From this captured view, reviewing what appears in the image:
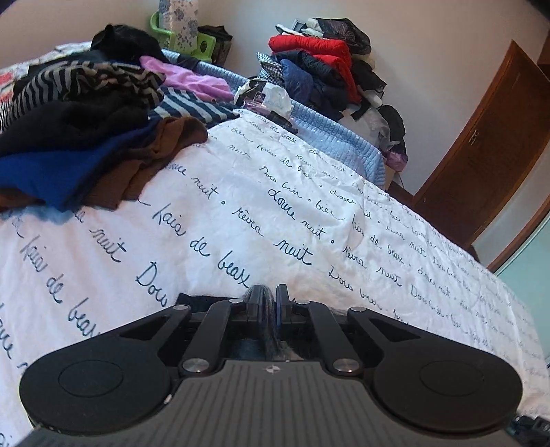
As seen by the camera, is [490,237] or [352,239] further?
[490,237]

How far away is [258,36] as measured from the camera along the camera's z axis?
6.203 feet

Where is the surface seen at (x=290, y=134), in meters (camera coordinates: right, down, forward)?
(0.044, -0.216, 0.553)

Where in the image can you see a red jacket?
(312, 44)

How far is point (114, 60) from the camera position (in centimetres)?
51.9

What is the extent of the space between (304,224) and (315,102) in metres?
1.30

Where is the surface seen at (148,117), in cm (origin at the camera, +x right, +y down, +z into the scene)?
(-17.3, -15.9, 30.7)

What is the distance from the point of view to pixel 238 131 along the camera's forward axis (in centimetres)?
44.4

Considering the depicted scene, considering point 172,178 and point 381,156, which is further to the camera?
point 381,156

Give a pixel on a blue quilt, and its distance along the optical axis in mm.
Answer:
(343, 144), 755 mm

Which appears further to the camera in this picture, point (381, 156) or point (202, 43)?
point (202, 43)

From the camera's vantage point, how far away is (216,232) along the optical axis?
0.846 ft

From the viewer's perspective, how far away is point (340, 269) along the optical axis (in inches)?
11.51

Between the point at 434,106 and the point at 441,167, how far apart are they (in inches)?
22.36

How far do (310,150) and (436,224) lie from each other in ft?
7.62

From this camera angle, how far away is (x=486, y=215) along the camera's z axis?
1.94 m

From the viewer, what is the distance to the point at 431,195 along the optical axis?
2.08 meters

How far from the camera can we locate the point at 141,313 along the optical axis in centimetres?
17.3

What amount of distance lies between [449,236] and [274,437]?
9.472 feet

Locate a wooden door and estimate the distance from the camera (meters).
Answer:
(481, 155), 1.687 meters
